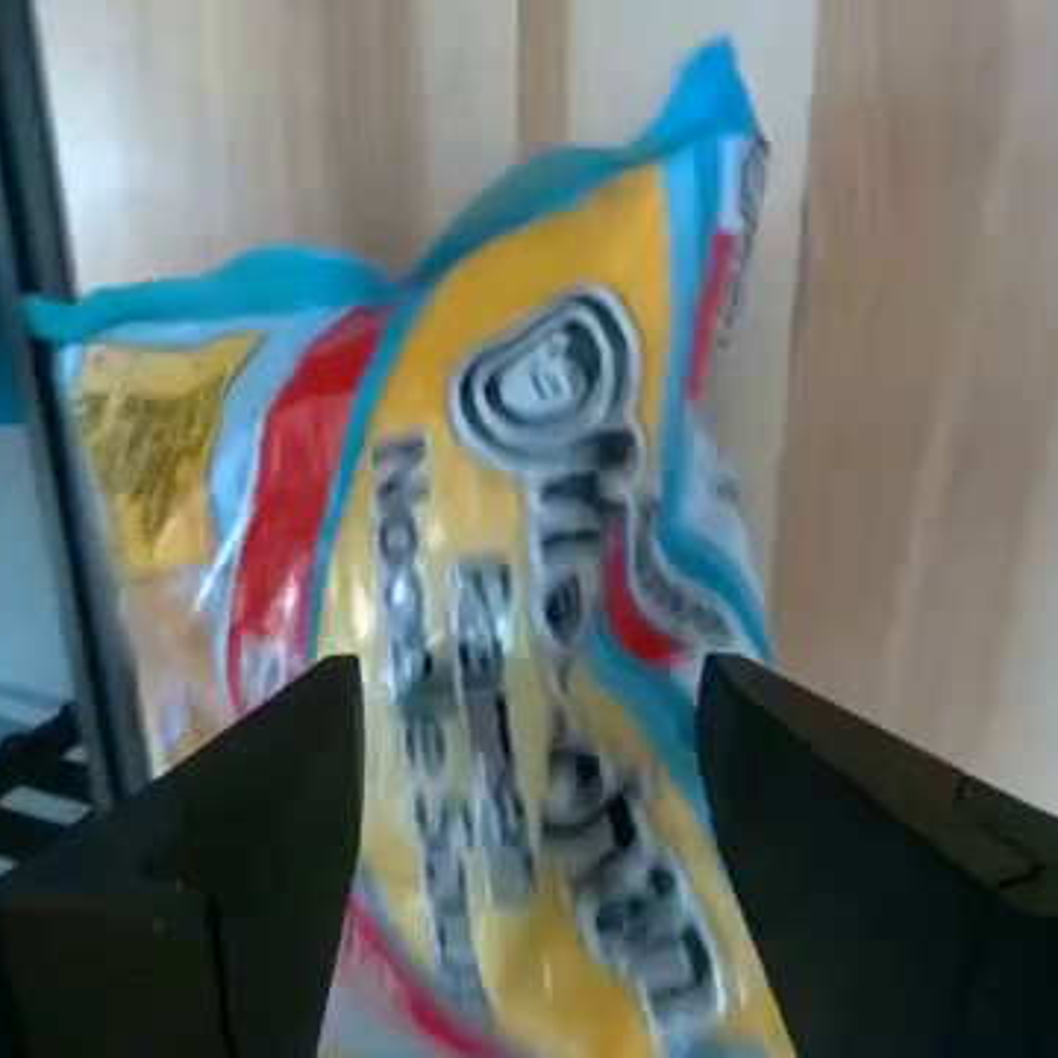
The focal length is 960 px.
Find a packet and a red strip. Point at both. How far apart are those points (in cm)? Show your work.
Packet: pixel (412, 468), depth: about 11.2 cm
Red strip: pixel (307, 421), depth: about 12.3 cm
Gap in the image plane: about 1.5 cm
Depth gap = 12.3 - 11.2 = 1.1 cm
Distance = sqrt(gap in the image plane^2 + depth gap^2) = sqrt(1.5^2 + 1.1^2) = 1.9 cm
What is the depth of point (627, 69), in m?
0.15
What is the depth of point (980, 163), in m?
0.13
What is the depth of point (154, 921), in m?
0.05
